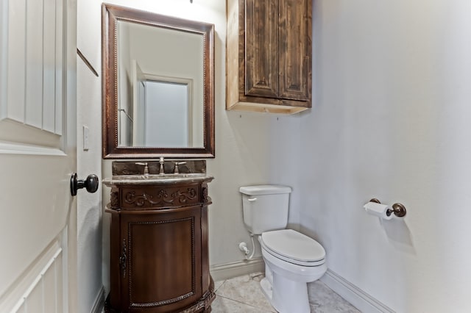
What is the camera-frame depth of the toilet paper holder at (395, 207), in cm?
129.1
